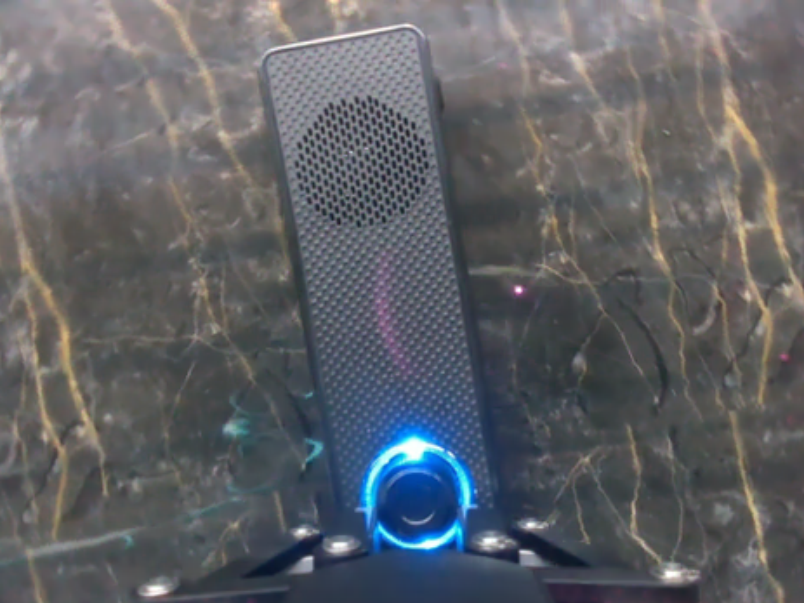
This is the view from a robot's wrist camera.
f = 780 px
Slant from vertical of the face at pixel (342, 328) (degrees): 85
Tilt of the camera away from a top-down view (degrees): 4
